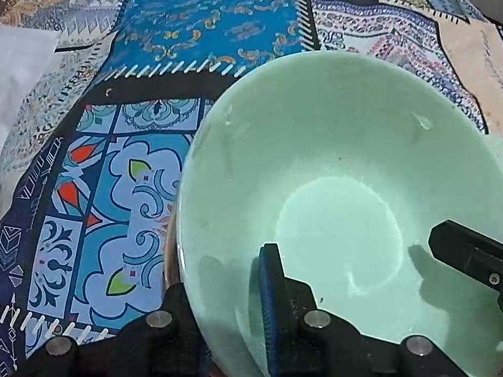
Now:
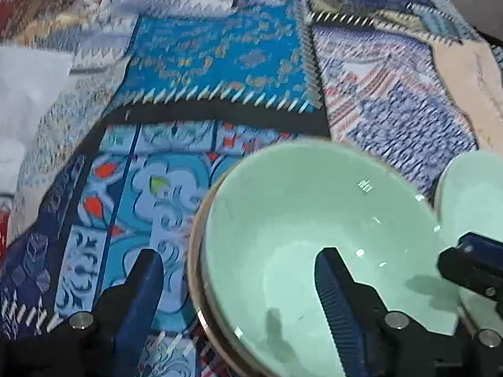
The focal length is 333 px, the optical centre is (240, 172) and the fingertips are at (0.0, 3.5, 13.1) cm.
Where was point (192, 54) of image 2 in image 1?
[180, 26]
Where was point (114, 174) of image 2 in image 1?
[91, 157]
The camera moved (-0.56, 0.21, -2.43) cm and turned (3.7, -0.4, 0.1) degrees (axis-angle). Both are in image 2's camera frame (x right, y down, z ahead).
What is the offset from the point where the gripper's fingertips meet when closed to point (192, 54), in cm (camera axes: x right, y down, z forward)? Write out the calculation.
Same point in image 1: (180, 26)
Lens distortion: too large to triangulate
Estimated depth ~ 31.1 cm
Right of the camera ~ -4.7 cm
Down from the camera ~ -11.6 cm
Offset = (right, down, depth) - fingertips = (-4.7, -11.6, 31.1) - (0.0, 3.5, 13.1) = (-4.7, -15.1, 18.0) cm
Would closing now pinch that exact spot? no
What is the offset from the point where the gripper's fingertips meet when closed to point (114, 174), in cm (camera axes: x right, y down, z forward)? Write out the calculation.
Same point in image 1: (91, 157)
Lens distortion: too large to triangulate
Estimated depth ~ 23.8 cm
Right of the camera ~ -9.5 cm
Down from the camera ~ 0.1 cm
Offset = (right, down, depth) - fingertips = (-9.5, 0.1, 23.8) - (0.0, 3.5, 13.1) = (-9.5, -3.4, 10.7) cm
Would closing now pinch that exact spot? no
